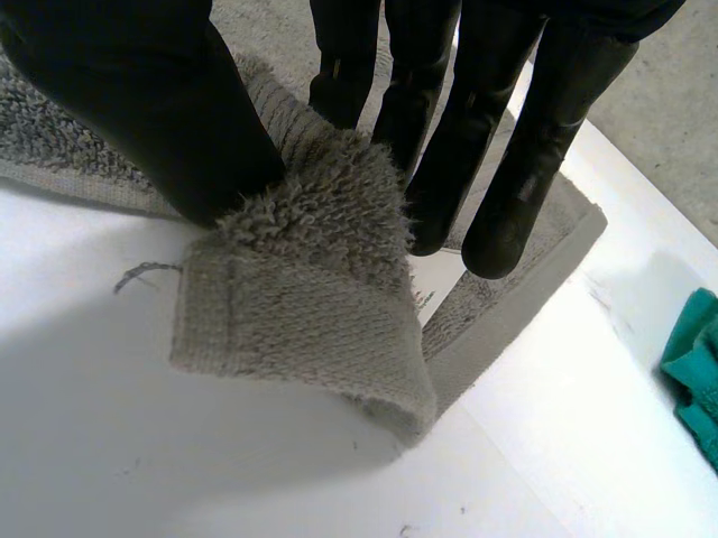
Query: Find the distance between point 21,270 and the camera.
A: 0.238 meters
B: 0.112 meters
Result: B
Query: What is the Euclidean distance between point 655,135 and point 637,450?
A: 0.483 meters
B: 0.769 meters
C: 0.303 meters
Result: A
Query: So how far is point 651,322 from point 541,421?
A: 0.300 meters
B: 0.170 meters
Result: B
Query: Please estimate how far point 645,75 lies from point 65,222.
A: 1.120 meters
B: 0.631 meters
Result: B
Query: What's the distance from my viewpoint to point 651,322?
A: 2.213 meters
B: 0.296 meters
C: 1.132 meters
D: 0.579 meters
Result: B
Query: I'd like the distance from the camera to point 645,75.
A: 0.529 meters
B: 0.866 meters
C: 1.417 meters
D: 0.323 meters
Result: A
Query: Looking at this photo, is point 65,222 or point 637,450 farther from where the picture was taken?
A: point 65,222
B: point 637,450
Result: B
